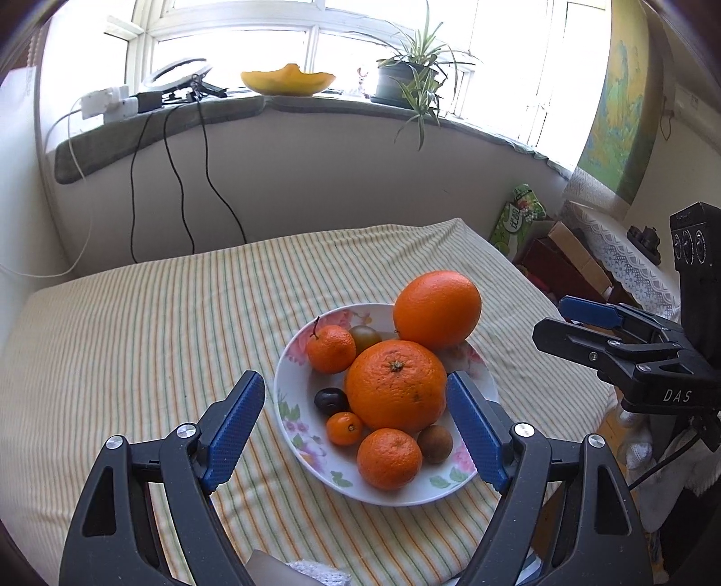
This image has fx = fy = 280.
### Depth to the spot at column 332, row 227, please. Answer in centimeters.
57.9 cm.

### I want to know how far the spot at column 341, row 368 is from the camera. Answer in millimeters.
The depth is 198 mm.

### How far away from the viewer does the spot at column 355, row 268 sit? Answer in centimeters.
34.7 cm.

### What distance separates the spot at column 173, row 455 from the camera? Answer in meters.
Depth: 0.056 m.

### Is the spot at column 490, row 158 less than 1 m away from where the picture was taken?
Yes.

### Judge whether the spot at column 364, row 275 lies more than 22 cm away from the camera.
Yes.

